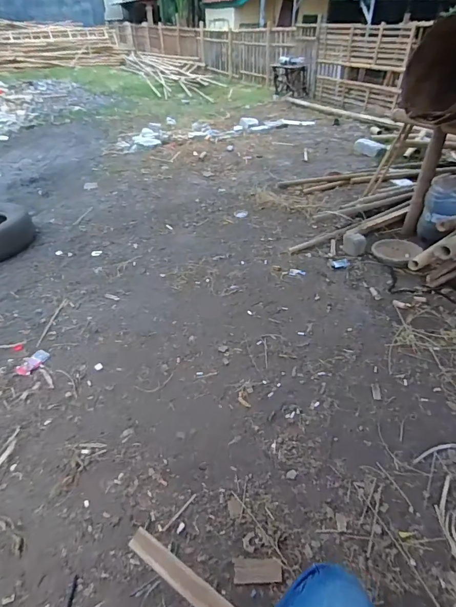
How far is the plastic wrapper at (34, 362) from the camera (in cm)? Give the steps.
Endpoints: (17, 374), (47, 352)
Real size ≈ 15.0 cm
Apparent size = √((47 − 17)² + (374 − 352)²) = 37 px
Focal length ≈ 370 px
Depth = focal length × real size ÷ apparent size = 370 × 15.0 ÷ 37 = 150.0 cm
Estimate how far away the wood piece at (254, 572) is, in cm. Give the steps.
Endpoints: (234, 571), (282, 569)
Real size ≈ 11.9 cm
Apparent size = √((282 − 234)² + (571 − 569)²) = 48 px
Depth = focal length × real size ÷ apparent size = 370 × 11.9 ÷ 48 = 91.7 cm
